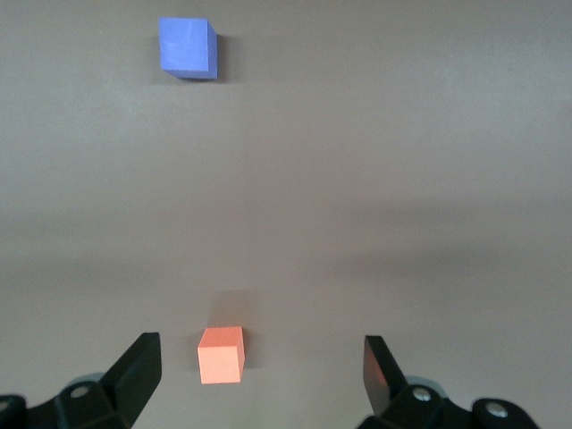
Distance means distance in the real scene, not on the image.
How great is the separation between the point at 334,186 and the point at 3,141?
48.6cm

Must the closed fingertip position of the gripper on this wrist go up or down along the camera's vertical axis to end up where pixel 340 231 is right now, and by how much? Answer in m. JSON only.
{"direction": "up", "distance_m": 0.036}

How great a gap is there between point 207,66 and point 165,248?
0.902 ft

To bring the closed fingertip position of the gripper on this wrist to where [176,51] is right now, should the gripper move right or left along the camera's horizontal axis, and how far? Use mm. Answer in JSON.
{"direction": "left", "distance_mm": 126}

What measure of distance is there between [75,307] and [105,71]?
1.209ft

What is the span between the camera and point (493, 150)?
0.512 meters

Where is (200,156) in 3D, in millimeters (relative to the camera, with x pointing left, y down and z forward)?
(128, -86, 506)

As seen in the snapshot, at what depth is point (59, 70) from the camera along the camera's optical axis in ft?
1.562

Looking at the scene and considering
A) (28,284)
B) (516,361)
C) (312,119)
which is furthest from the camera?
(516,361)

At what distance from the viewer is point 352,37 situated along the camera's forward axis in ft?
1.558

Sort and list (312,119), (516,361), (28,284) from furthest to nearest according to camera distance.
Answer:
(516,361), (28,284), (312,119)

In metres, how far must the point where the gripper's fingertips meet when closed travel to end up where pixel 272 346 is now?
0.442

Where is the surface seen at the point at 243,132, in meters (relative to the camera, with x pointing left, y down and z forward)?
(0.065, -0.120, 0.499)

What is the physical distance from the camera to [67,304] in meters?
0.552

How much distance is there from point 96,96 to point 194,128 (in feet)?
0.470

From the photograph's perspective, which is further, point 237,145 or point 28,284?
point 28,284

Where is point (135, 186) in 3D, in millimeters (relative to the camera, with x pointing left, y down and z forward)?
(228, -44, 513)

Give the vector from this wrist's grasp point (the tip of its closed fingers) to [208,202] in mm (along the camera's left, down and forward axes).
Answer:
(109, -80, 357)

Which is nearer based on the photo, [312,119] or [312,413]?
[312,119]

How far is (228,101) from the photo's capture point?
0.490 m

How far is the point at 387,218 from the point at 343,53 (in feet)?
0.814

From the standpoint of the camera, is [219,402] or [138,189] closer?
[138,189]

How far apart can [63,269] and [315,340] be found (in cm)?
42.0

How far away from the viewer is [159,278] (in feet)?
1.791

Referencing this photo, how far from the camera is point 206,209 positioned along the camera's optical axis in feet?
1.715

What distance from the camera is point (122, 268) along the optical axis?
1.776 ft

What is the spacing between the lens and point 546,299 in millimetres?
566
